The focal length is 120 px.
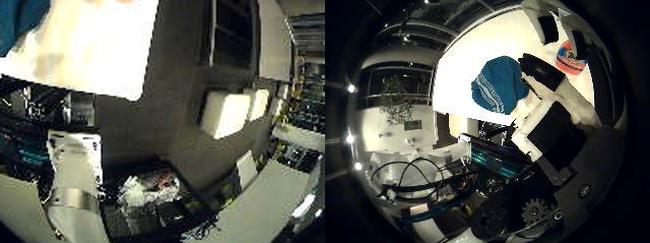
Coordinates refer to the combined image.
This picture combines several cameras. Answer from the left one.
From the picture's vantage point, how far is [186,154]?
172.3 cm

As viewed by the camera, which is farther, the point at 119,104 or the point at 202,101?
the point at 202,101

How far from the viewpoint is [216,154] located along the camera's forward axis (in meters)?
2.16

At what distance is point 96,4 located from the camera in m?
0.18

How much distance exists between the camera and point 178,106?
130.5 centimetres

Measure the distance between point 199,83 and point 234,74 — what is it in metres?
0.73

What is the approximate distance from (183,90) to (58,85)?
113.7 cm

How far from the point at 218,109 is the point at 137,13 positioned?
121.9 cm

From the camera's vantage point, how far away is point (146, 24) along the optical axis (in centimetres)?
26.6

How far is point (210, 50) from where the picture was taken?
1025 millimetres

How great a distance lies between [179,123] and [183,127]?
72 mm

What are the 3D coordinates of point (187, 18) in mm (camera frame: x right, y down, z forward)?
(286, -994, 904)

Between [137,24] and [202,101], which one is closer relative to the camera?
[137,24]

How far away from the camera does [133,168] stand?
4.669 ft

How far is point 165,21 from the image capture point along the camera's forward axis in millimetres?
836

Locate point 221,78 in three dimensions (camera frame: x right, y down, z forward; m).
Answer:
(0.792, -0.496, 1.462)

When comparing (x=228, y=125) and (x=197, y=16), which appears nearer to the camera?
(x=197, y=16)
